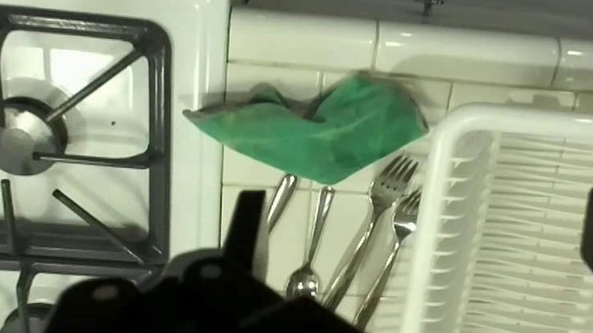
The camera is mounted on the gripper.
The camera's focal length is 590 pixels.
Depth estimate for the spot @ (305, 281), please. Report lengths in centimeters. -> 56.7 centimetres
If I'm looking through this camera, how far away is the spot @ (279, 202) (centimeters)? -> 53.8 centimetres
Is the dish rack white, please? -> Yes, it is white.
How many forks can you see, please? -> Two forks
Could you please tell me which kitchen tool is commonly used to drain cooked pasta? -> A colander
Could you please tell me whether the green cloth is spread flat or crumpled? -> Crumpled
